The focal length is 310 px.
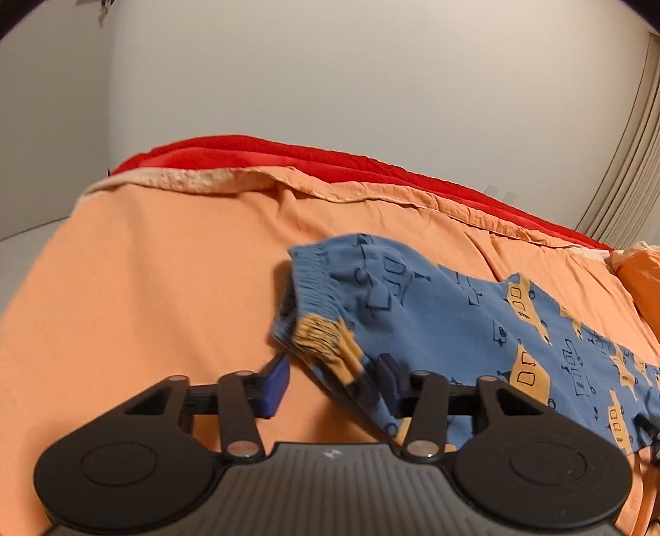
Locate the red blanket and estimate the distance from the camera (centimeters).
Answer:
[289,157], 41.6 centimeters

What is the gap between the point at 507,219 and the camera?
0.513 metres

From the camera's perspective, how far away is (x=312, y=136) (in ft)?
3.850

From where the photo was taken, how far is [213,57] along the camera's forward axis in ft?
2.725

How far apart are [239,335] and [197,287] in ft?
0.162

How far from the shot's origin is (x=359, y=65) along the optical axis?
0.979 metres

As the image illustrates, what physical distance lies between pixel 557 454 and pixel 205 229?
0.887 ft

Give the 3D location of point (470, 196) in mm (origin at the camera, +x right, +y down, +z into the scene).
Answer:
(254, -173, 521)

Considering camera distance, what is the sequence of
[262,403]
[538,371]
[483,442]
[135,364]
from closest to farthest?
[483,442]
[262,403]
[135,364]
[538,371]

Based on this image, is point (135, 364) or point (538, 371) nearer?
point (135, 364)

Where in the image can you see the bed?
[144,289]

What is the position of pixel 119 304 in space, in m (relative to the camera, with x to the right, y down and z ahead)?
(-0.144, 0.011, 0.169)

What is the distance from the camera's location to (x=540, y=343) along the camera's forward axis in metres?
0.242

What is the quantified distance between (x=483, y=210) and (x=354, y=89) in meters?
0.897

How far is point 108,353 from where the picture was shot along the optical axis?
143 mm

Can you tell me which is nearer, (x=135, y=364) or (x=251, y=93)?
(x=135, y=364)

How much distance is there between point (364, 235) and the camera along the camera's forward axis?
24.1 cm

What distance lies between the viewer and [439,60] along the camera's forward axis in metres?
0.992

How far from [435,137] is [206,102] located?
1.021 meters
